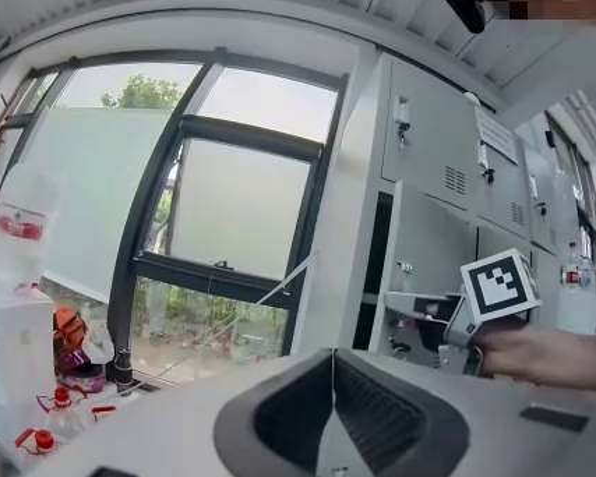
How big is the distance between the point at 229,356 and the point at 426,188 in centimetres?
134.4

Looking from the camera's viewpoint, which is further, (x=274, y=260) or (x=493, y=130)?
(x=274, y=260)

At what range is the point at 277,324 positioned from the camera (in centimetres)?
117.9

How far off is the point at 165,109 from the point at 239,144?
623 mm

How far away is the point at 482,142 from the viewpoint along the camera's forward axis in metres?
0.465

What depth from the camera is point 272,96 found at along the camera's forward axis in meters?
1.308

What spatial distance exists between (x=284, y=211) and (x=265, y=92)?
2.848 ft

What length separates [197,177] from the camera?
1.235 metres

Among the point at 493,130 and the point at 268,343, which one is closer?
the point at 493,130

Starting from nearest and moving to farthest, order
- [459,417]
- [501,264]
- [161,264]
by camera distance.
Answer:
1. [459,417]
2. [501,264]
3. [161,264]

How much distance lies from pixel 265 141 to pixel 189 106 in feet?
1.808

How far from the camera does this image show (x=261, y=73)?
4.372ft

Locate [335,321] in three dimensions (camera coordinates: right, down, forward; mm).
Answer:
(71, 164, 390)

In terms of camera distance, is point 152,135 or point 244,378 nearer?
point 244,378

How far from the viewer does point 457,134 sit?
45.6 centimetres

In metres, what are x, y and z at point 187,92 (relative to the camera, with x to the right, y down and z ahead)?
(-0.724, -0.920, 1.144)

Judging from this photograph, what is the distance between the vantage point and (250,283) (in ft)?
3.342

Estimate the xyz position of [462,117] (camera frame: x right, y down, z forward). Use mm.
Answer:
(484, -377, 472)

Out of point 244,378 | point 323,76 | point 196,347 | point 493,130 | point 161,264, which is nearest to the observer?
point 244,378

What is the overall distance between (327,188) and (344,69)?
1.002m

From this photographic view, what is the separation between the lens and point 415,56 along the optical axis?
1.032 m

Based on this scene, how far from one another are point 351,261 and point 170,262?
989mm

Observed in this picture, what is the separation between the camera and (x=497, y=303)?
142 mm
